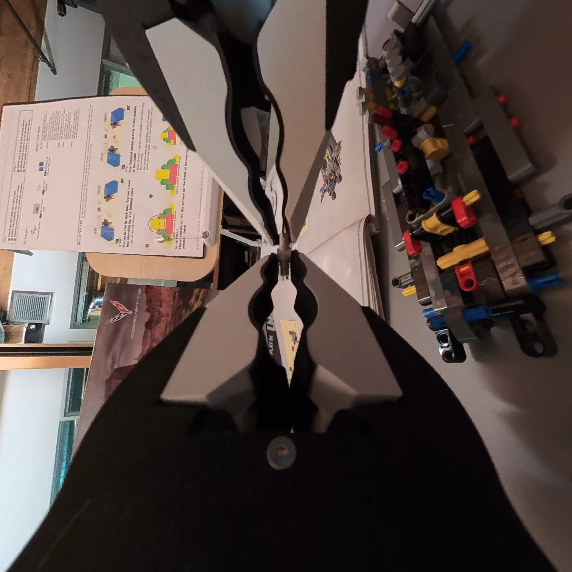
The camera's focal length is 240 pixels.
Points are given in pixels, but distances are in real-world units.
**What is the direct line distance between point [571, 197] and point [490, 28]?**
10.9 centimeters.

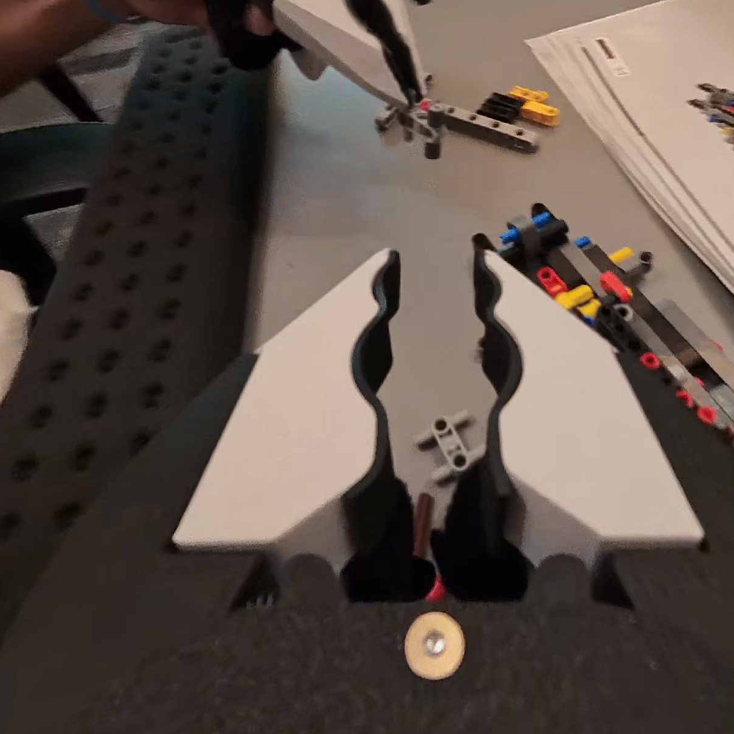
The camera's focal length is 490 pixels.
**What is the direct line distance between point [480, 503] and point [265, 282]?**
15.4 centimeters.

